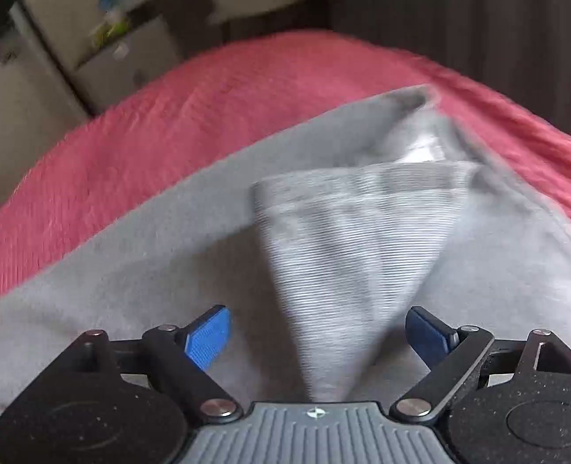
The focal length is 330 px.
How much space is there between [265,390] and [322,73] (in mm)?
292

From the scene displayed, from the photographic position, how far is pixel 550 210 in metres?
0.150

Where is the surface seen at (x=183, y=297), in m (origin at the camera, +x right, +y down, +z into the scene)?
(-0.063, 0.039, 0.193)

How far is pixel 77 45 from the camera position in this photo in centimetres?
114.9

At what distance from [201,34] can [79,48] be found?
0.637m

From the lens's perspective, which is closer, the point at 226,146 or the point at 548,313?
the point at 548,313

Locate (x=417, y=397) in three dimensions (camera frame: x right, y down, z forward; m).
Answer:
(0.027, 0.034, 0.058)

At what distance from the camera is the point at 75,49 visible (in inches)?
45.62

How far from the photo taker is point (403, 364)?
13.4 centimetres

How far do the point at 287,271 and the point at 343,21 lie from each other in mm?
1418

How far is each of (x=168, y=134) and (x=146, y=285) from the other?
178 millimetres

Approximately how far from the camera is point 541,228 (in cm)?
14.6

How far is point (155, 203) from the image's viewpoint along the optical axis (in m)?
0.256

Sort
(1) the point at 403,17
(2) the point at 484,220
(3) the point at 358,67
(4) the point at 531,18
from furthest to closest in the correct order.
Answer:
(1) the point at 403,17, (4) the point at 531,18, (3) the point at 358,67, (2) the point at 484,220

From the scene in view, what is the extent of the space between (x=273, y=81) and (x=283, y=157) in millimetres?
131

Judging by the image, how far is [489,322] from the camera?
0.424 ft

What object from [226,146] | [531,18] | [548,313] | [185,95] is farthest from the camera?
[531,18]

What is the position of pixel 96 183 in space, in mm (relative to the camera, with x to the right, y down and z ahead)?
(-211, -53, 320)

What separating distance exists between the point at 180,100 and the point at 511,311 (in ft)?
1.274

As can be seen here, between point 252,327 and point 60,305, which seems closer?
point 252,327

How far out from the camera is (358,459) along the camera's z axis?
4.3 cm

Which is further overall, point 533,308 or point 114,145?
point 114,145

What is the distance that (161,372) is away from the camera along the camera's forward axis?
7.1 cm
